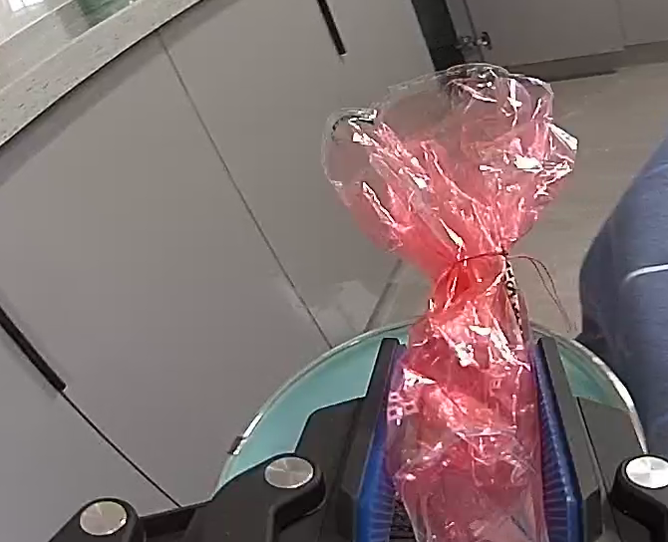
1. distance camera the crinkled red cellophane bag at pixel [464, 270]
About 128 millimetres.
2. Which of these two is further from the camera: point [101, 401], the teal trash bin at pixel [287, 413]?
Point [101, 401], I'd say.
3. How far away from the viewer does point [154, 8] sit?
700 millimetres from the camera.
